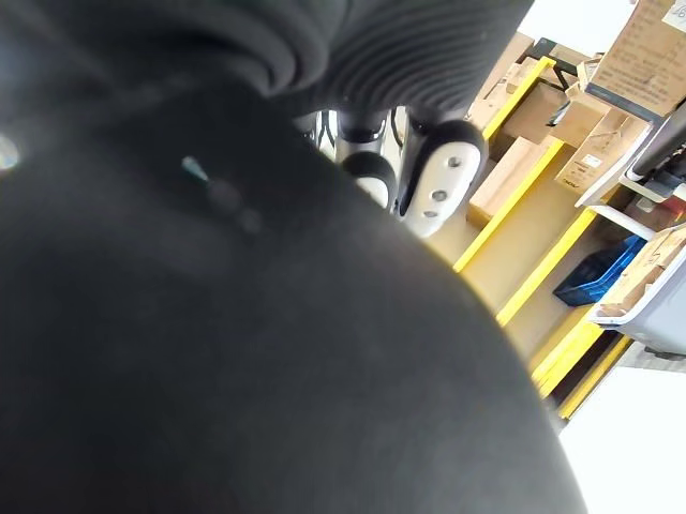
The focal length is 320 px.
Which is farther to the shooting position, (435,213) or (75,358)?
(435,213)

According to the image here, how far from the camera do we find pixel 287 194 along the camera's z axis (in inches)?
1.73

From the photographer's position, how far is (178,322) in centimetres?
3.6

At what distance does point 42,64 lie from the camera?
33mm

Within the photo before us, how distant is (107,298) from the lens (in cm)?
3.6

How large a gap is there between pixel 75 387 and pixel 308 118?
7.9 centimetres

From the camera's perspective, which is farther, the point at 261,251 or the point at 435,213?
the point at 435,213

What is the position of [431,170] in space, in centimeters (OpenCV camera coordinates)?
(2.7, -2.7, 8.8)

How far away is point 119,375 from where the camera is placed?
3.3 cm

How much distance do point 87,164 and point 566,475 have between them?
0.071 m

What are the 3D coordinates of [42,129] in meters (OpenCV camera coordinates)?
(-0.033, -0.016, 0.036)

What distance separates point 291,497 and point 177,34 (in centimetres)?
4.9

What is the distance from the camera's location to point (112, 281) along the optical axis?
3.7cm

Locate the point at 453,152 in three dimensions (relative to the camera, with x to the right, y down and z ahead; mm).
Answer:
(33, -32, 86)

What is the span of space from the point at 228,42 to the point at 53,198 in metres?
0.028

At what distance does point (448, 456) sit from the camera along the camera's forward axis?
35 mm

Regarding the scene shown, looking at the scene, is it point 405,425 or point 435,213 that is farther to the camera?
point 435,213

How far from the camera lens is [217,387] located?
33 millimetres

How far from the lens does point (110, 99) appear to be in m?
0.035
